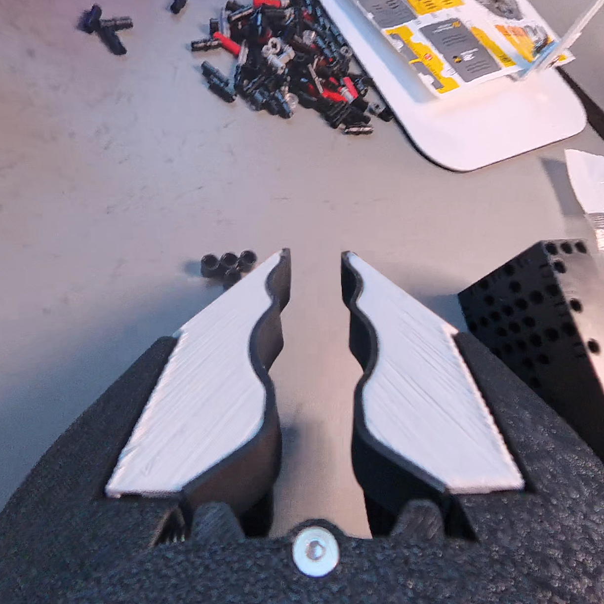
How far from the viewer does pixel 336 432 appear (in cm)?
16.2

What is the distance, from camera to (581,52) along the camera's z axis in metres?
0.33

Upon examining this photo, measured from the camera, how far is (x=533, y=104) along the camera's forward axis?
0.28 metres

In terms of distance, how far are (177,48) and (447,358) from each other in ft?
0.72

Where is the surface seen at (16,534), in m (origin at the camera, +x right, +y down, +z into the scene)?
(-0.040, 0.033, 0.059)

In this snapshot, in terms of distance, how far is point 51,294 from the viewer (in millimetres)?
155

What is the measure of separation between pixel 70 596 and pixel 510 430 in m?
0.07

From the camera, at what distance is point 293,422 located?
0.16m

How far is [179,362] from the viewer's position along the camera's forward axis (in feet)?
0.29

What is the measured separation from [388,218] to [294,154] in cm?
6.0

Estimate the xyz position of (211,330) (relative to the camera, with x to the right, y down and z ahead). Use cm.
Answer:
(-2.2, 0.7, 9.8)

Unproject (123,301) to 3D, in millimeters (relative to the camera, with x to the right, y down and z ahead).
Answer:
(-70, -1, 160)

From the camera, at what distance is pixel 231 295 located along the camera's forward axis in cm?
11.0

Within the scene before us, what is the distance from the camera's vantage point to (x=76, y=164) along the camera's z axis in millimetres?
176

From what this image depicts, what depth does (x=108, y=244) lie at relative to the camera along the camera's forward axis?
0.17 metres

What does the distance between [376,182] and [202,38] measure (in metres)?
0.13
